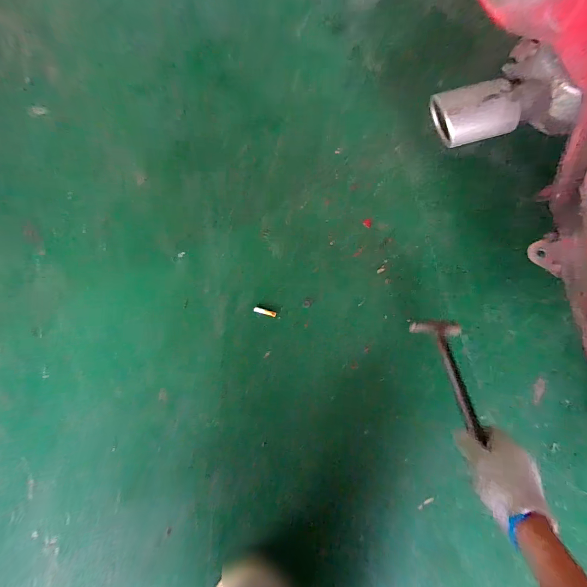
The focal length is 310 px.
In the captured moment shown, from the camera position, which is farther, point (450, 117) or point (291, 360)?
point (291, 360)

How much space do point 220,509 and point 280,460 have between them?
13.5cm

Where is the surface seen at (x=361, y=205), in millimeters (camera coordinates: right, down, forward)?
(165, -212, 746)

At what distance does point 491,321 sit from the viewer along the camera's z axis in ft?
2.202

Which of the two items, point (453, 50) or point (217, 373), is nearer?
point (217, 373)

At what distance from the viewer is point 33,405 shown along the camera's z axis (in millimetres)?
607

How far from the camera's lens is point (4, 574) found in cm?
55.3

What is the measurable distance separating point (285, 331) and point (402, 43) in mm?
892

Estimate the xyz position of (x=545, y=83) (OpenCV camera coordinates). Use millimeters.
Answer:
(368, -307, 451)

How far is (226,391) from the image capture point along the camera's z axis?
2.056ft

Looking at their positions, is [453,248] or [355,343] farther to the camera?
[453,248]

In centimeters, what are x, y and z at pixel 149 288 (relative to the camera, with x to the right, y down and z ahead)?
(-30.4, -1.0, 65.4)

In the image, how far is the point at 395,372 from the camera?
0.636 metres

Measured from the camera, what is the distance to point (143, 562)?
1.791ft

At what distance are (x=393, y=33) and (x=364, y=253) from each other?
0.695m

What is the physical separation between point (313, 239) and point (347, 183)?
17.2 cm

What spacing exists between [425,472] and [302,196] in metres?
0.637

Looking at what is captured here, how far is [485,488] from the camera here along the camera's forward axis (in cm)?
38.6

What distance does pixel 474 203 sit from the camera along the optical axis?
2.392 ft

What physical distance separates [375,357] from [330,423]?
162 mm

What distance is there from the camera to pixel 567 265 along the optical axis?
0.372 metres

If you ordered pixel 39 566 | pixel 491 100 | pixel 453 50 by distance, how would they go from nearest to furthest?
pixel 491 100
pixel 39 566
pixel 453 50

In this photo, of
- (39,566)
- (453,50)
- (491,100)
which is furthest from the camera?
(453,50)
